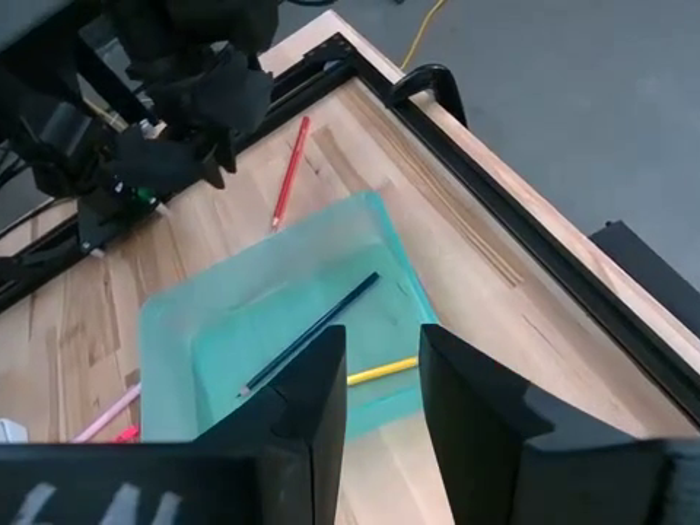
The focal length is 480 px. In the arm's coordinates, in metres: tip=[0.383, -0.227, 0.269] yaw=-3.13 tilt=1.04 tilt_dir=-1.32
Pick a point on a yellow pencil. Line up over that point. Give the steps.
Yellow pencil: at (379, 372)
Where the gripper would land: (510, 518)
Gap right in the image ≈ -0.085 m
Gap up in the image ≈ 0.114 m
Image right, in the arm's axes = (cos(yaw), sin(yaw)) = (cos(-3.13), sin(-3.13)) = (-1.000, -0.012)
Image up, in the arm's axes = (-sin(yaw), cos(yaw)) = (0.012, -1.000)
Move = gap right × image right + gap up × image up = -0.085 × (-1.000, -0.012) + 0.114 × (0.012, -1.000) = (0.086, -0.113) m
Goal = tip + move = (0.383, -0.227) + (0.086, -0.113) = (0.469, -0.340) m
Length of the move = √(0.086² + (-0.113)²) = 0.142 m
Lined up already (within 0.02 m)? 0.142 ≥ 0.02, so no
